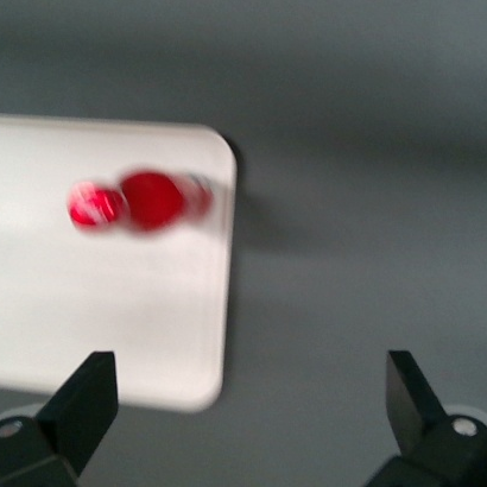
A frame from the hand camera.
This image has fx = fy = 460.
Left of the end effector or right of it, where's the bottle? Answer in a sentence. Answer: From the hand's current position, the bottle is to the left.
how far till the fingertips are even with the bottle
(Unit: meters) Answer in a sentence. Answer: The gripper's remaining advance to be level with the bottle is 0.161 m.
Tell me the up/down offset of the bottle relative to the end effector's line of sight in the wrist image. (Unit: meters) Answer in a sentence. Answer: In the wrist view, the vertical jog that puts the tool tip in line with the bottle is 0.032 m up.
